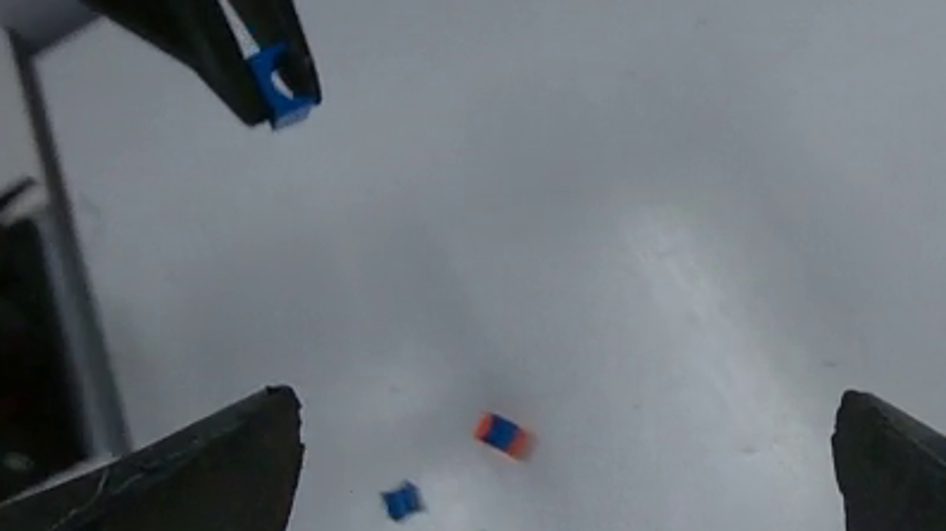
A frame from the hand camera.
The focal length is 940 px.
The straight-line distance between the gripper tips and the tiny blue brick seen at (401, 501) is 37.9 cm.
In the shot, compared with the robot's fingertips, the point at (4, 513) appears lower.
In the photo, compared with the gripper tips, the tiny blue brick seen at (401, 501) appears lower.
